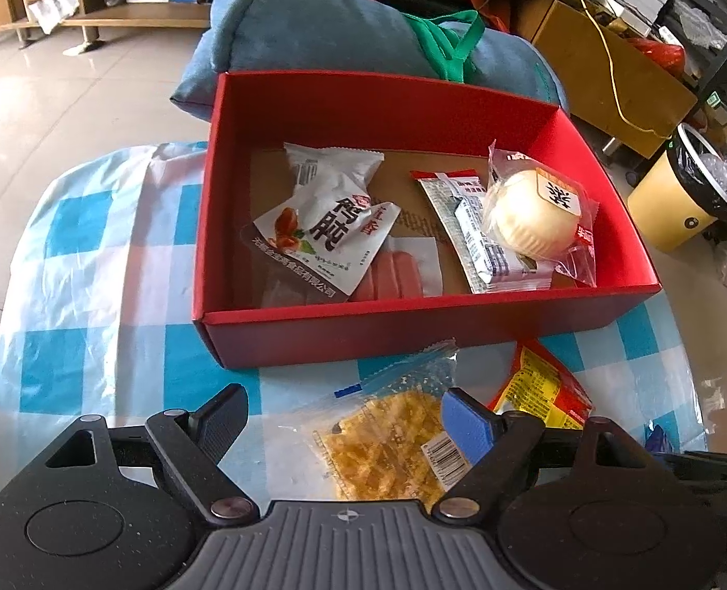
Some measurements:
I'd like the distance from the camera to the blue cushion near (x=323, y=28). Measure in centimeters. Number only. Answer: 23.8
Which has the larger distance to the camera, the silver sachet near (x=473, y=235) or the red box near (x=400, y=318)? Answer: silver sachet
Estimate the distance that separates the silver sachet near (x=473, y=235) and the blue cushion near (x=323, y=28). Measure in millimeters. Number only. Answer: 189
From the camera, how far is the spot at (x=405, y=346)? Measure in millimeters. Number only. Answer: 209
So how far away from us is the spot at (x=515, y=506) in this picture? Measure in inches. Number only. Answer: 2.3
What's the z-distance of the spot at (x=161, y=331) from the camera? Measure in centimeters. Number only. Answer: 20.0
